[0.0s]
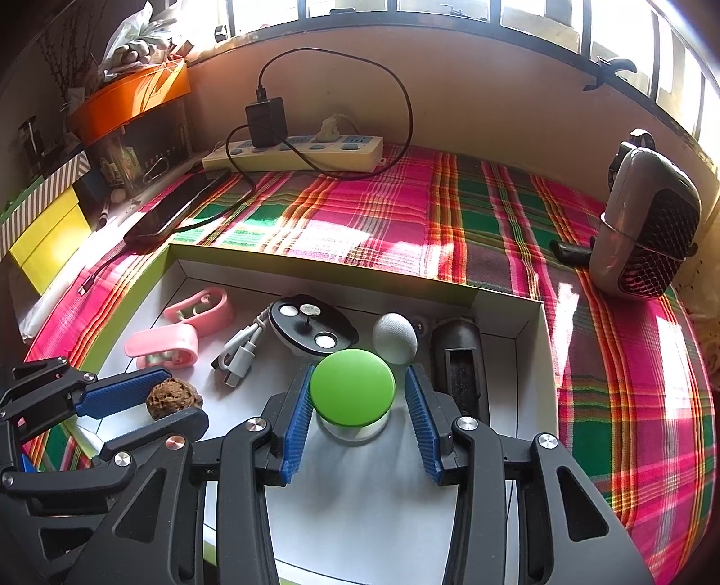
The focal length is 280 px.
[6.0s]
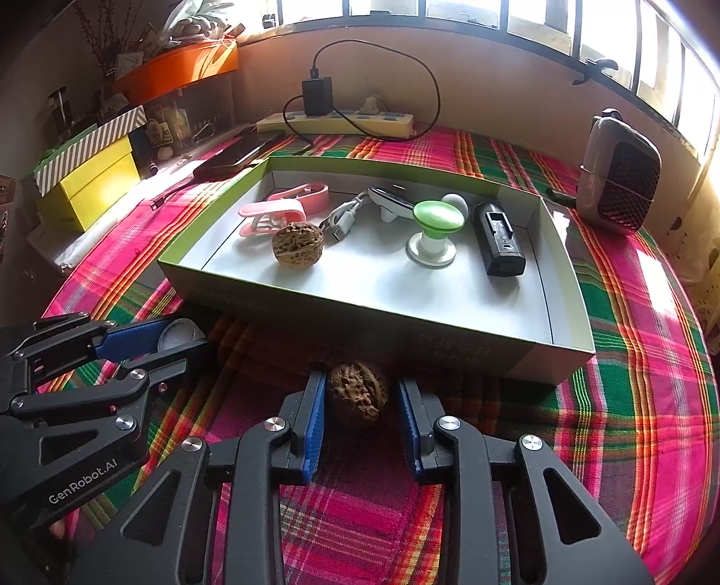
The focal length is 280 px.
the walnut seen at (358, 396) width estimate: 2.2 cm.
